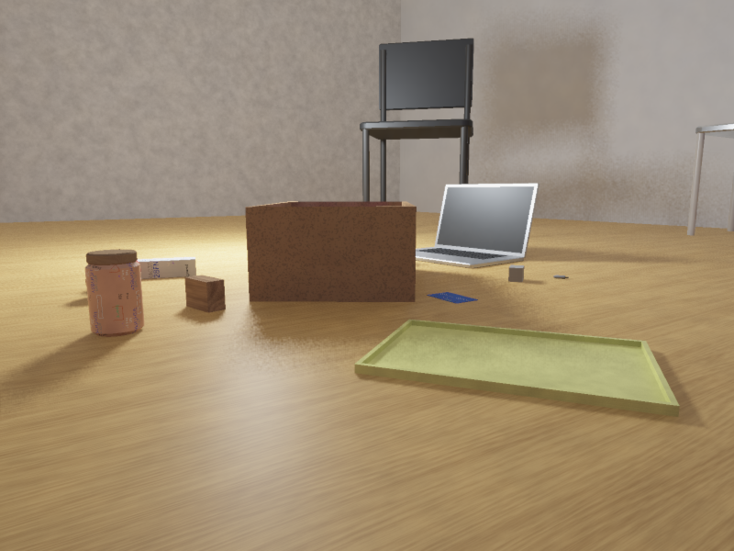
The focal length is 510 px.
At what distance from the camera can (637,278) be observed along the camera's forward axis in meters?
1.15

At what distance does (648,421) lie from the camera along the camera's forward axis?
44.0cm

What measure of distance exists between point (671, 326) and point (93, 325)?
824mm

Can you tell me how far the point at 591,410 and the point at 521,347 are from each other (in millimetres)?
178

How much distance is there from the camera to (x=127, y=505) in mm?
326

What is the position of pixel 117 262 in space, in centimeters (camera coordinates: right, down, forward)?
(-33.7, -1.8, 68.8)

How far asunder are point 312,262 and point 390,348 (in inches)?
12.59

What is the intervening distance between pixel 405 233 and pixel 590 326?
13.09 inches

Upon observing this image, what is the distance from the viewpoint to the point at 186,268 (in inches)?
46.67

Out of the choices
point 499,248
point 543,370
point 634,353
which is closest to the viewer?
point 543,370

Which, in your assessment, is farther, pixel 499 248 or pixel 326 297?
pixel 499 248

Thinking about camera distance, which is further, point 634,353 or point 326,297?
point 326,297

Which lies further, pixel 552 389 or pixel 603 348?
pixel 603 348

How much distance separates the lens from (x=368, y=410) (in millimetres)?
466

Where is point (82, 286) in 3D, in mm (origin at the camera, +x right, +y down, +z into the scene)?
(-598, 24, 1068)

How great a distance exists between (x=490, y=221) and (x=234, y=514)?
133.8 cm

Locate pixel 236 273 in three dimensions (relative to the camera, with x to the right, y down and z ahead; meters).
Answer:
(-0.318, -0.006, 1.239)

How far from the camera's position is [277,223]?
0.90 m

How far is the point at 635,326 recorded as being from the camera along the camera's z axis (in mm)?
747

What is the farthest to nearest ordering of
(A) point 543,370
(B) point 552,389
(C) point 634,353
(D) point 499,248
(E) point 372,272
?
(D) point 499,248 → (E) point 372,272 → (C) point 634,353 → (A) point 543,370 → (B) point 552,389

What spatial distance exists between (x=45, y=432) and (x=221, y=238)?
5.842 feet

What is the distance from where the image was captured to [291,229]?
2.947 feet

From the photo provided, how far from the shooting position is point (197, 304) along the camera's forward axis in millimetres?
858
